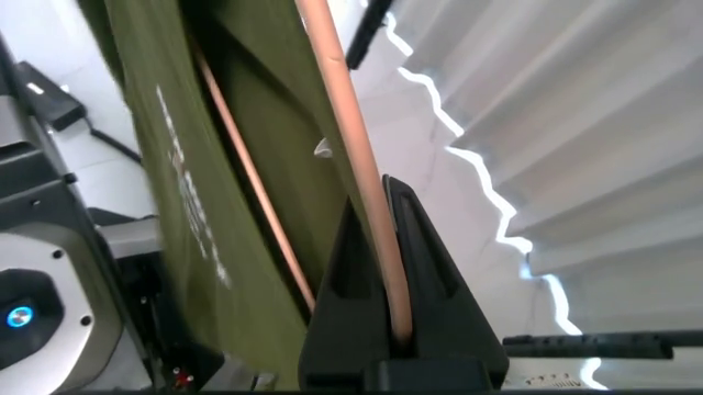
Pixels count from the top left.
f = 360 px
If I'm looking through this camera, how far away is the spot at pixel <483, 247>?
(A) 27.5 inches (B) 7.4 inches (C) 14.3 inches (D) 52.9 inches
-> (D)
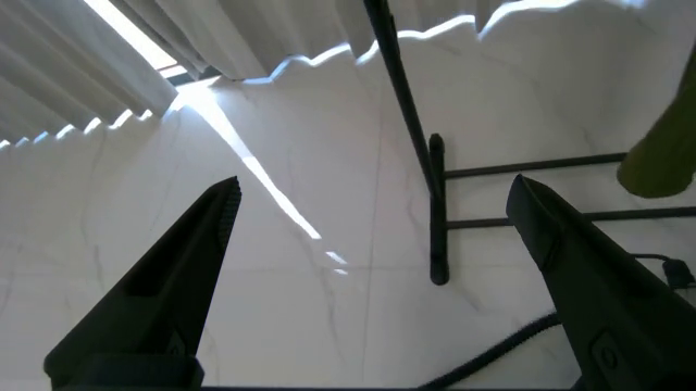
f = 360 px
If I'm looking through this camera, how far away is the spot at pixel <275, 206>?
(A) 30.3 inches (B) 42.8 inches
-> (B)
